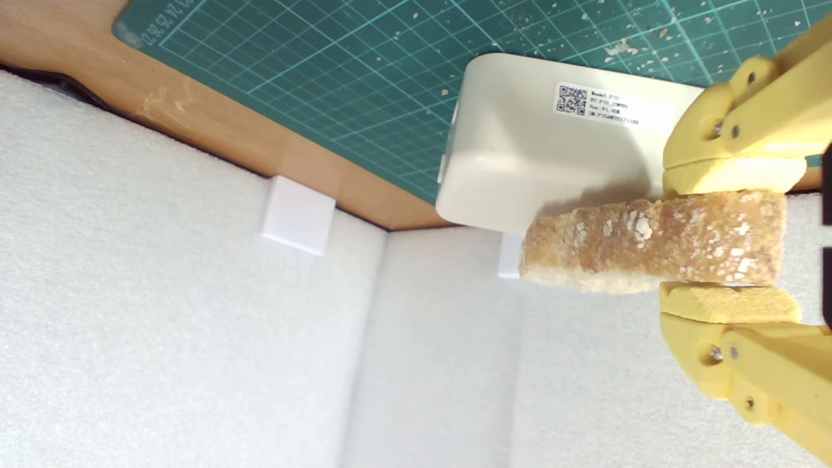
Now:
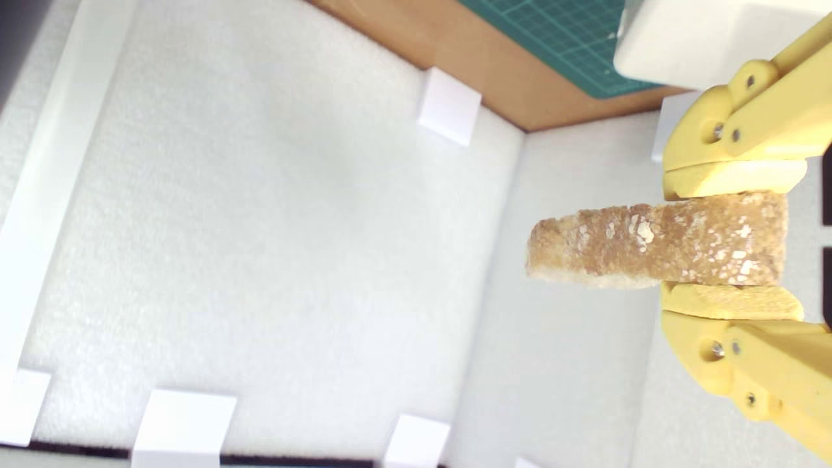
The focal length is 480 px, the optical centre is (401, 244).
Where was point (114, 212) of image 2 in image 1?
out of view
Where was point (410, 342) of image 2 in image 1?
out of view
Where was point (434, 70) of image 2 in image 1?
[279, 178]
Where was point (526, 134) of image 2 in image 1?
[388, 233]
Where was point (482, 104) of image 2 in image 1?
[337, 208]
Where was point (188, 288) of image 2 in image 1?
out of view
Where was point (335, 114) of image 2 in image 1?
[156, 234]
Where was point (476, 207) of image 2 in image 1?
[337, 314]
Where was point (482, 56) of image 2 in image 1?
[326, 169]
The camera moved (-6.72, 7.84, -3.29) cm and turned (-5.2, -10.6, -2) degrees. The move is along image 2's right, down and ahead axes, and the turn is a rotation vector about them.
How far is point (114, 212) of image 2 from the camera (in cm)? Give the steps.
Match in image 1: out of view, so can't triangulate
Depth ≈ 40.4 cm
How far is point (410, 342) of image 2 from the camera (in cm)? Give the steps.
Match in image 1: out of view, so can't triangulate
Depth ≈ 56.9 cm
